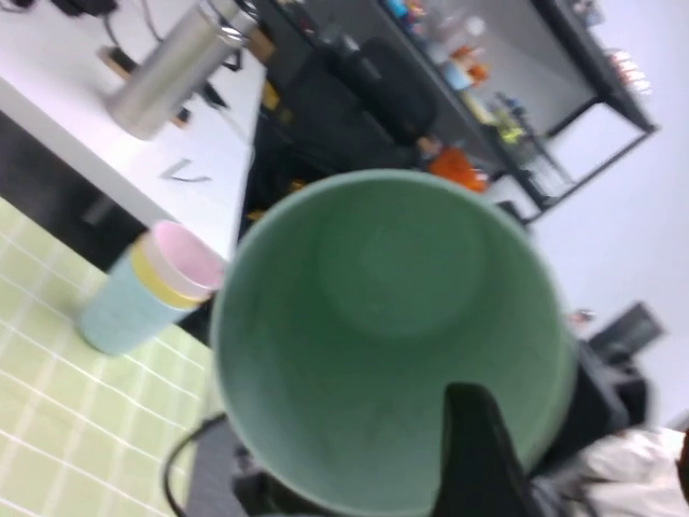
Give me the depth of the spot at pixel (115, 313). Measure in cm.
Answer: 54.6
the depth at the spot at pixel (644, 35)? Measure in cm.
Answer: 224.3
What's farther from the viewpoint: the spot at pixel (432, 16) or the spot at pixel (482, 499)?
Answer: spot at pixel (432, 16)
